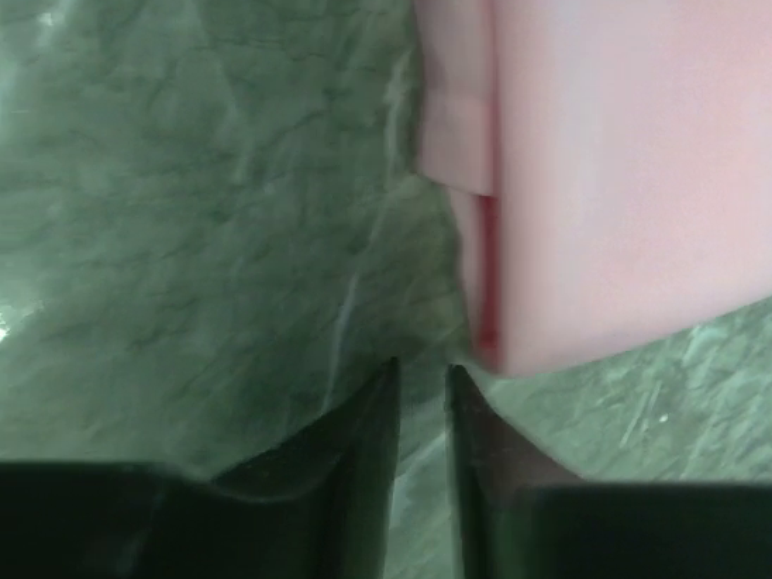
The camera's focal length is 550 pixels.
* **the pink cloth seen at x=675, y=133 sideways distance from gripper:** 6.6 cm right
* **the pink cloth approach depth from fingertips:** 4.5 cm
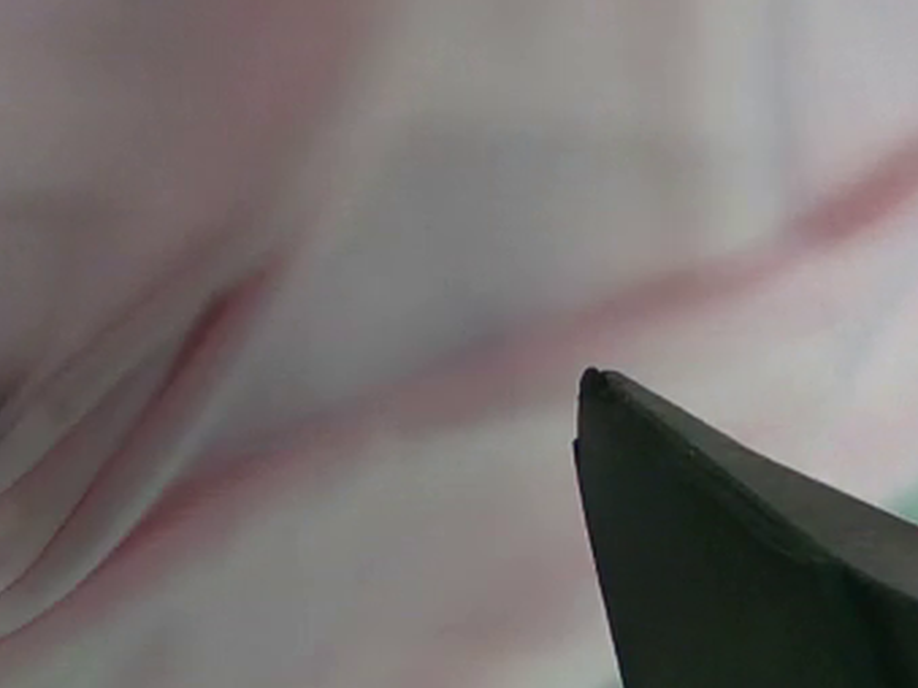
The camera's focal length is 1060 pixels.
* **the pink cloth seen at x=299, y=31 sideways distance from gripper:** 0.4 cm right
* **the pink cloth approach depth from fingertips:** 4.2 cm
